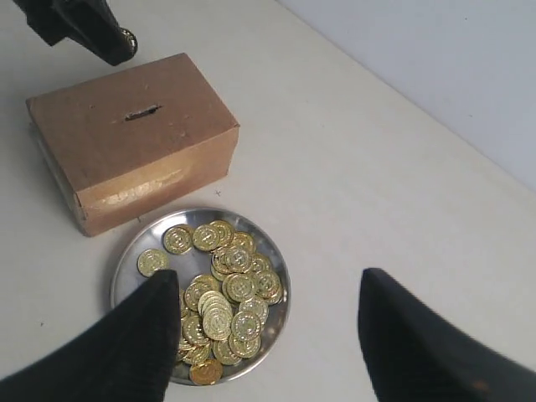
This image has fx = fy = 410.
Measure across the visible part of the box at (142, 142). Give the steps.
Actual size ≈ 16.5 cm
Edges: (111, 74), (169, 201)
Apparent size = √((169 − 111)² + (201 − 74)²) = 140 px
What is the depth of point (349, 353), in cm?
47.6
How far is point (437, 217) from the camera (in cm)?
60.2
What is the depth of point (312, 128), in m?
0.65
